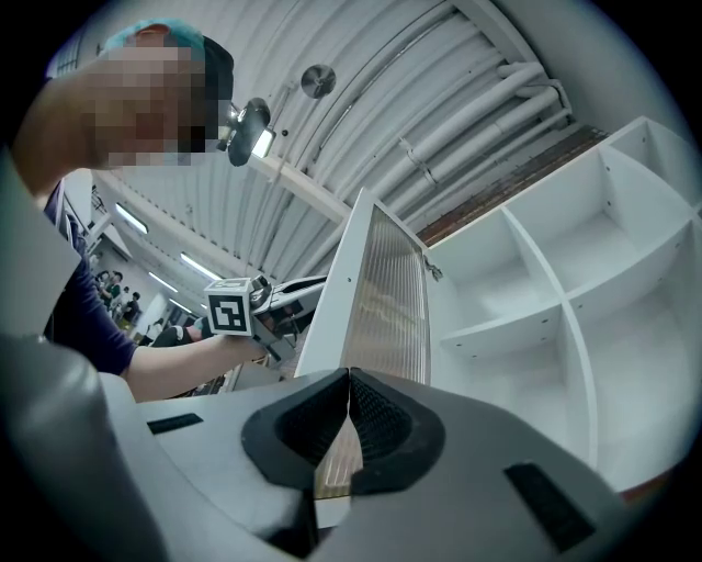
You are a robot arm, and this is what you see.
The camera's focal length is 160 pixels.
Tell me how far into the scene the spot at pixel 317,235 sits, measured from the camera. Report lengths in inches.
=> 73.4
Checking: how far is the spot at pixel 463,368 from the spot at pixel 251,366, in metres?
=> 2.115
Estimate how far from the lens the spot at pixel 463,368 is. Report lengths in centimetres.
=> 38.8
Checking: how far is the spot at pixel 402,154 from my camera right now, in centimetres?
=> 106.0
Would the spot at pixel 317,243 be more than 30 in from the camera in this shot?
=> yes
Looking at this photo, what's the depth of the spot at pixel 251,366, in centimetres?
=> 167.3
